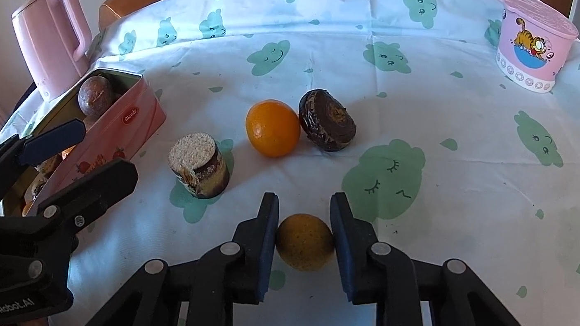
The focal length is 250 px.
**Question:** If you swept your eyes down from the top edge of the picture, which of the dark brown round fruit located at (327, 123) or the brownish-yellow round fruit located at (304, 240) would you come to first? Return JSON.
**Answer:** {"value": "the dark brown round fruit"}

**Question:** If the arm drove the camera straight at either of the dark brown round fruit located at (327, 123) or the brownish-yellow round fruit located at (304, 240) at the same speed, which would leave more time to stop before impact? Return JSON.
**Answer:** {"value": "the dark brown round fruit"}

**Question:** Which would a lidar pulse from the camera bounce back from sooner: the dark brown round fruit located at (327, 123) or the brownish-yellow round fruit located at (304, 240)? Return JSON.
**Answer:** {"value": "the brownish-yellow round fruit"}

